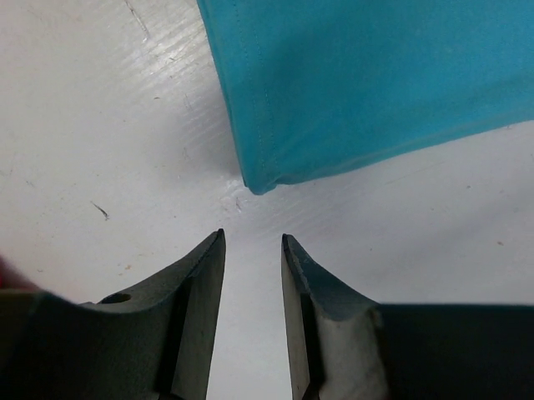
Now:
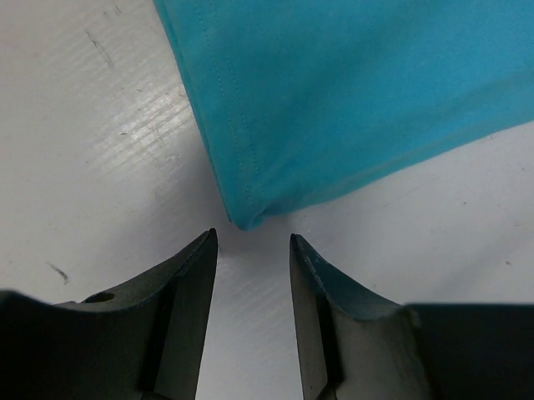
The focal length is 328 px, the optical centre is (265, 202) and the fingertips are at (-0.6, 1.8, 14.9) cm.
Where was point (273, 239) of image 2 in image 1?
[286, 201]
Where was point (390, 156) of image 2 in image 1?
[400, 140]
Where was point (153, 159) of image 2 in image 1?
[182, 123]
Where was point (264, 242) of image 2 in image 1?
[277, 202]
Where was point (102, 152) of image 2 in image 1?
[138, 113]
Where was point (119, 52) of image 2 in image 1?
[155, 20]
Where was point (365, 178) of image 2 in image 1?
[373, 158]
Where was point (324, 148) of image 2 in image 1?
[338, 129]
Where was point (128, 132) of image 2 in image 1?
[161, 96]
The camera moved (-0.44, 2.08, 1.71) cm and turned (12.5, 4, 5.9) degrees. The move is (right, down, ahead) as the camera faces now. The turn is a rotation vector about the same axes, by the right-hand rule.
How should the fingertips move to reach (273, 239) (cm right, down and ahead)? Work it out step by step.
Same point in image 1: (286, 201)
Lens distortion: small
Without the rotation = (286, 201) rotated by (-12.5, -4, -5.9) degrees = (267, 272)
Disparity in y = 272 - 239 = 33 px
Pixels from centre = 272 - 202 = 70 px
Depth = (focal length * move down - pixels from centre * move ahead) / disparity = (328 * 2.08 - 70 * 1.71) / 33 = (682.24 - 119.7) / 33 = 562.54 / 33 = 17.0 cm
Right of the camera = (x - centre x) * depth / focal length = (273 - 265) * 17.0 / 328 = 0.4 cm
Down from the camera = (y - centre y) * depth / focal length = (239 - 202) * 17.0 / 328 = 1.9 cm
From the fingertips = (right, down, depth) - fingertips = (0.4, 1.9, 17.0) - (-0.6, 1.8, 14.9) = (1.0, 0.1, 2.1) cm
Between the fingers? maybe
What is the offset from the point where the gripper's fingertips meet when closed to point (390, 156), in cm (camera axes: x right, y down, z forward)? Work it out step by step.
Same point in image 1: (400, 140)
Lens distortion: small
Without the rotation = (400, 140) rotated by (-12.5, -4, -5.9) degrees = (368, 201)
Disparity in y = 201 - 156 = 45 px
Pixels from centre = 201 - 202 = -1 px
Depth = (focal length * move down - pixels from centre * move ahead) / disparity = (328 * 2.08 - (-1) * 1.71) / 45 = (682.24 - (-1.71)) / 45 = 683.95 / 45 = 15.2 cm
Right of the camera = (x - centre x) * depth / focal length = (390 - 265) * 15.2 / 328 = 5.8 cm
Down from the camera = (y - centre y) * depth / focal length = (156 - 202) * 15.2 / 328 = -2.1 cm
From the fingertips = (right, down, depth) - fingertips = (5.8, -2.1, 15.2) - (-0.6, 1.8, 14.9) = (6.4, -3.9, 0.3) cm
Between the fingers? no
